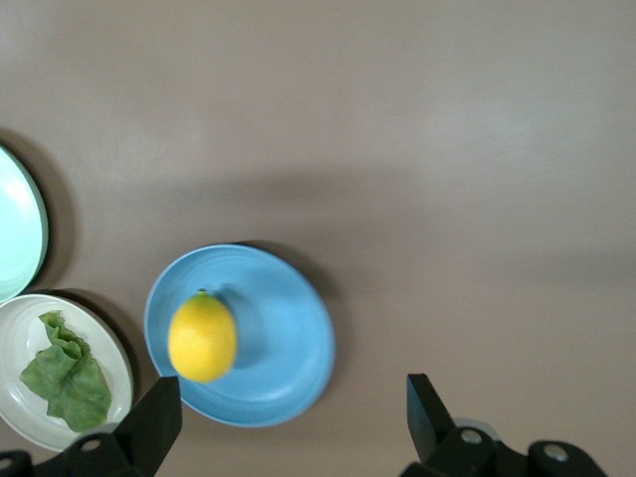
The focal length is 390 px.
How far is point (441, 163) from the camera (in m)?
0.335
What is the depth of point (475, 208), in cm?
33.8
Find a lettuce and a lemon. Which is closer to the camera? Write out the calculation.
Lettuce: at (63, 373), depth ~ 43.1 cm
Lemon: at (202, 333), depth ~ 34.4 cm
Depths: 34.4 < 43.1
Answer: lemon
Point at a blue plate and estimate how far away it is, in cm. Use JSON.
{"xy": [279, 375], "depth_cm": 40.1}
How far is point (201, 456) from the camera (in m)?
0.456
